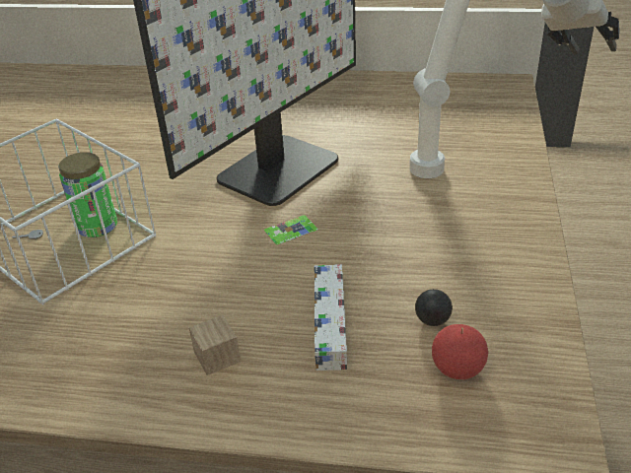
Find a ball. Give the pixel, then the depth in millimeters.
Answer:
[433, 307], 1074 millimeters

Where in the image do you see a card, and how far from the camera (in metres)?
(290, 230), 1.319 metres

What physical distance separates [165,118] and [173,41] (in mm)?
124

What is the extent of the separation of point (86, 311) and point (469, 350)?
615 millimetres

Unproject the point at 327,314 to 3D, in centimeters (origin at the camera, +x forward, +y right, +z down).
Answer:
(108.3, 1.9, 11.8)

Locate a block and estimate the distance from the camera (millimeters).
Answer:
(215, 344), 1027 millimeters

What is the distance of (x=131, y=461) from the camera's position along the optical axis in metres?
1.96

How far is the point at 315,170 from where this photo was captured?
1.46m

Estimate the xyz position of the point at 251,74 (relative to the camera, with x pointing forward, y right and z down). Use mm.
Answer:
(1306, -115, -294)

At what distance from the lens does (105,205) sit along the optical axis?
51.34 inches

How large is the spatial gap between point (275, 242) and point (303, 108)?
1.666 ft

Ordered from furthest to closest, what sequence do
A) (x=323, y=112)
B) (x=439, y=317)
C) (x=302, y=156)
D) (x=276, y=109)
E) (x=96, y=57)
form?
(x=96, y=57), (x=323, y=112), (x=302, y=156), (x=276, y=109), (x=439, y=317)

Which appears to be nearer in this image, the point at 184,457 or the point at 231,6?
the point at 184,457

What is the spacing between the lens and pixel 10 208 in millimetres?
1368

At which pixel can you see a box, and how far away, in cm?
(329, 318), 107.6 cm

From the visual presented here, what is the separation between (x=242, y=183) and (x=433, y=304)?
52.3 centimetres

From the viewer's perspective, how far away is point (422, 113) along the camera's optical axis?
53.68 inches

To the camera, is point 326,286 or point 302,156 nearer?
point 326,286

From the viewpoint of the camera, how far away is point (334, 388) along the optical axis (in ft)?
3.35

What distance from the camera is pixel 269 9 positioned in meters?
1.28

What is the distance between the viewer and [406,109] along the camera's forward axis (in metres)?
1.66
